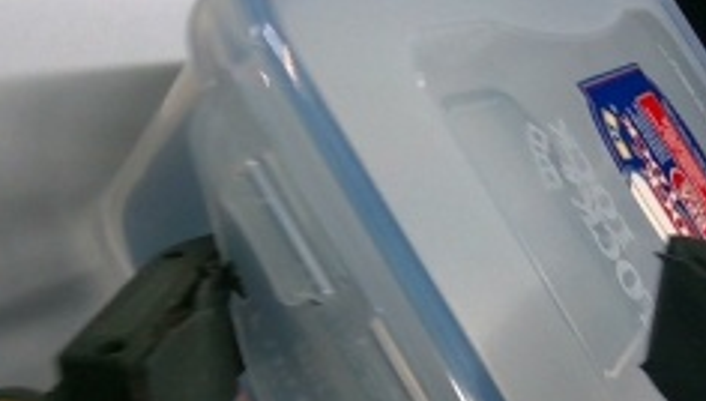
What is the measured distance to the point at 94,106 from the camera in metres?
0.154

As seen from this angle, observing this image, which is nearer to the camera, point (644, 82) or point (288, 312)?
point (288, 312)

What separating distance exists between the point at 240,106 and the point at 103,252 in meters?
0.071

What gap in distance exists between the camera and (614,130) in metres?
0.156

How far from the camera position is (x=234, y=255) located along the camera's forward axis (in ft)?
0.280

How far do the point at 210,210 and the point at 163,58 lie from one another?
99 millimetres

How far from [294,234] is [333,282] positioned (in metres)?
0.011

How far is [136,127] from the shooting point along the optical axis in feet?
0.515

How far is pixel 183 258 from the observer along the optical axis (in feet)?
0.285

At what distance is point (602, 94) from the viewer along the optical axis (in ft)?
0.525

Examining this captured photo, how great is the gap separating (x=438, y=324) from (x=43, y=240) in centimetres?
8.6

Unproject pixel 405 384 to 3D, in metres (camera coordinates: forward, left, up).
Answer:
(0.085, -0.007, -0.025)

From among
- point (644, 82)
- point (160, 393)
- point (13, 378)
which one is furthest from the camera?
point (644, 82)

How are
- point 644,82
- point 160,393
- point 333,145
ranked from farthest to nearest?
point 644,82 > point 333,145 > point 160,393

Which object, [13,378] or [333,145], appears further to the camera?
[13,378]

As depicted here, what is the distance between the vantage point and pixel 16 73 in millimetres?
147

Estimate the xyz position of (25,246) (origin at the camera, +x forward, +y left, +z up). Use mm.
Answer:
(127, 63, -9)

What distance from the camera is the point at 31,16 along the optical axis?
0.157m

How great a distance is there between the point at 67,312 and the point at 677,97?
0.551 ft

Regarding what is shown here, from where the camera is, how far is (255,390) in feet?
0.306

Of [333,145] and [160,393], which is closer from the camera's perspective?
[160,393]

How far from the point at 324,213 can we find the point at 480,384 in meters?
0.030

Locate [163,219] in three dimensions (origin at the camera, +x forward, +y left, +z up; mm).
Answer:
(104, 30, -3)
